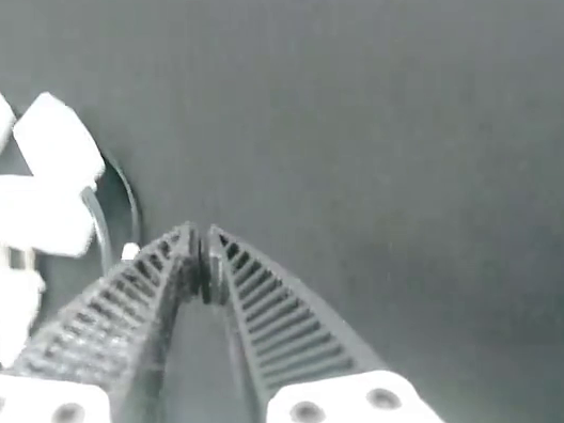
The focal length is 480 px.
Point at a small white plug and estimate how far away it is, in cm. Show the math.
Position in the image: (28, 212)
Endpoints: (24, 249), (35, 178)
Size in the image = sqrt((35 - 24)^2 + (249 - 178)^2) = 72 px
Actual size ≈ 3.3 cm
Distance = focal length * actual size / size in the image = 480 * 3.3 / 72 = 22.0 cm
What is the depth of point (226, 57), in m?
0.277
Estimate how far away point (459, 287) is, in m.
0.203
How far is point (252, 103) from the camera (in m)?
0.259
